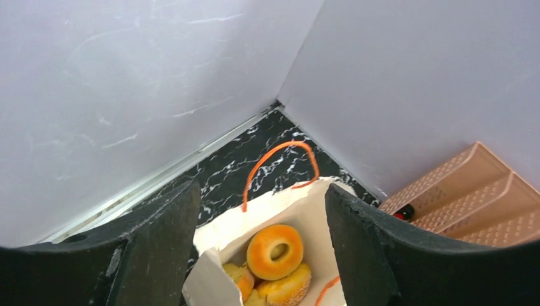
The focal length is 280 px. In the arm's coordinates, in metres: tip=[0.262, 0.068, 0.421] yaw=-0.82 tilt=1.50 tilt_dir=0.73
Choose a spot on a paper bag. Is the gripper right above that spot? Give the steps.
Paper bag: pixel (205, 288)
Going straight down, the gripper lands at: (210, 267)
Offset right in the image ≈ 0.007 m
Offset up in the image ≈ -0.009 m
Image right, in the arm's axes = (cos(yaw), sin(yaw)) = (cos(-0.82), sin(-0.82)) = (0.682, -0.731)
Image up, in the arm's axes = (-sin(yaw), cos(yaw)) = (0.731, 0.682)
Move = offset right × image right + offset up × image up = 0.007 × (0.682, -0.731) + (-0.009) × (0.731, 0.682) = (-0.002, -0.011) m
New position = tip + move = (0.262, 0.068) + (-0.002, -0.011) = (0.260, 0.057) m
Length of the move = √((-0.002)² + (-0.011)²) = 0.011 m
Lined up (within 0.02 m)? 0.011 < 0.02, so yes
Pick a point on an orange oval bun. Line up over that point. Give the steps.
Orange oval bun: pixel (269, 269)
Going straight down, the gripper lands at: (210, 267)
Offset right in the image ≈ 0.111 m
Offset up in the image ≈ 0.035 m
Image right, in the arm's axes = (cos(yaw), sin(yaw)) = (cos(-0.82), sin(-0.82)) = (0.682, -0.731)
Image up, in the arm's axes = (-sin(yaw), cos(yaw)) = (0.731, 0.682)
Move = offset right × image right + offset up × image up = 0.111 × (0.682, -0.731) + 0.035 × (0.731, 0.682) = (0.101, -0.057) m
New position = tip + move = (0.262, 0.068) + (0.101, -0.057) = (0.363, 0.011) m
Length of the move = √(0.101² + (-0.057)²) = 0.116 m
Already lined up (within 0.02 m)? 0.116 ≥ 0.02, so no
